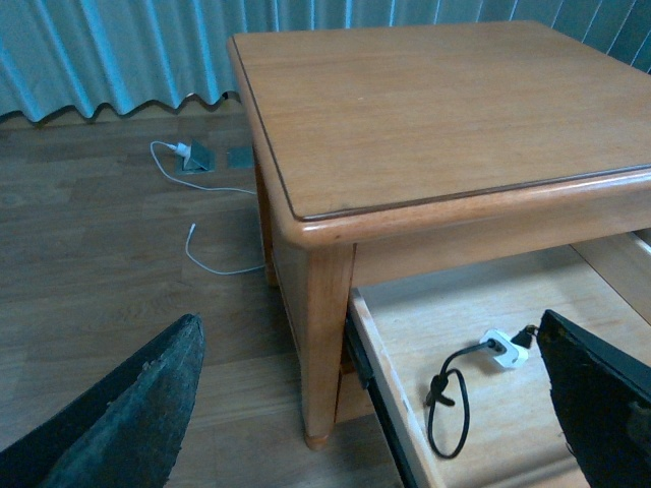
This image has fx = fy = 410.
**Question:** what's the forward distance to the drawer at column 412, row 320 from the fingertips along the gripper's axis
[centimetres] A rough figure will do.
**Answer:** approximately 28 cm

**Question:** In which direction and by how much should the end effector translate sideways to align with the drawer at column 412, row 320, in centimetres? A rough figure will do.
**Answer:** 9 cm to the right

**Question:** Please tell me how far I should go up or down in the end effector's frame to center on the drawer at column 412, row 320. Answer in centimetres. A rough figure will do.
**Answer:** 23 cm down

